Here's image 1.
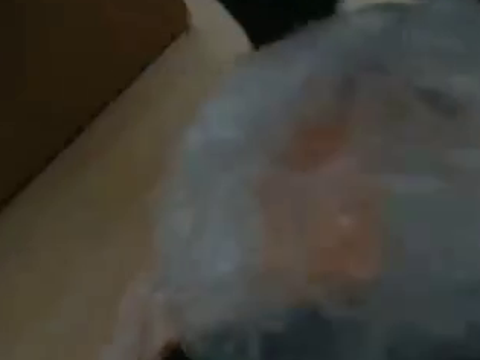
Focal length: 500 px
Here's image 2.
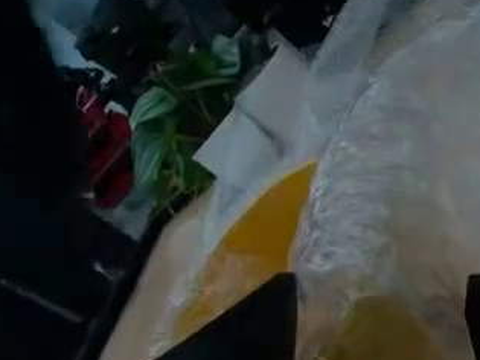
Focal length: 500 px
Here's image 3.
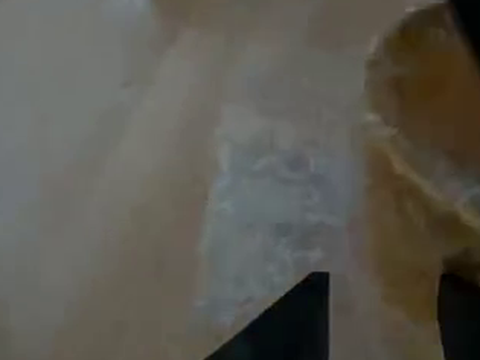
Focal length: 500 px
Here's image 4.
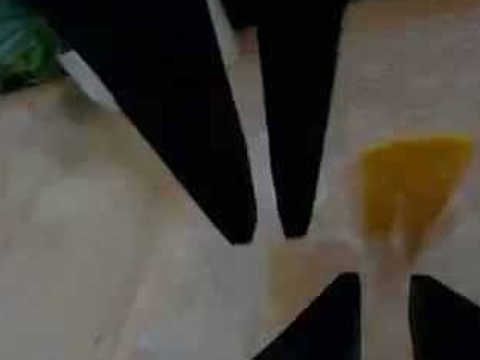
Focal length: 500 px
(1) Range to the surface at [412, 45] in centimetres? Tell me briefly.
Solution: 39.1 cm, roughly.
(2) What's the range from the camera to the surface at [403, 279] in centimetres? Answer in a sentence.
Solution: The camera is 23.0 cm from the surface at [403, 279].
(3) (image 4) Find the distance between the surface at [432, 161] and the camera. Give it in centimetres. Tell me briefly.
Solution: Depth: 27.1 cm.
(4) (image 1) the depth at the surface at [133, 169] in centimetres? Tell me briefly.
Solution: Approximately 24.6 cm.
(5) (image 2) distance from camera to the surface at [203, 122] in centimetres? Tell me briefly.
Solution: 51.1 cm or so.
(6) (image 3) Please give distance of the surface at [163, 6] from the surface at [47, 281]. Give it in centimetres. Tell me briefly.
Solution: 19.8 cm or so.
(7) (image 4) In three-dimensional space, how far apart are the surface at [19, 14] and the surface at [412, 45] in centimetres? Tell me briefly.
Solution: roughly 31.0 cm
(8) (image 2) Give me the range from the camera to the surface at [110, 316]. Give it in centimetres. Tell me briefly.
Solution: Depth: 63.7 cm.
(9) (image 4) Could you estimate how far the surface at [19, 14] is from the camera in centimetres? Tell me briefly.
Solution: Roughly 42.9 cm from the viewpoint.
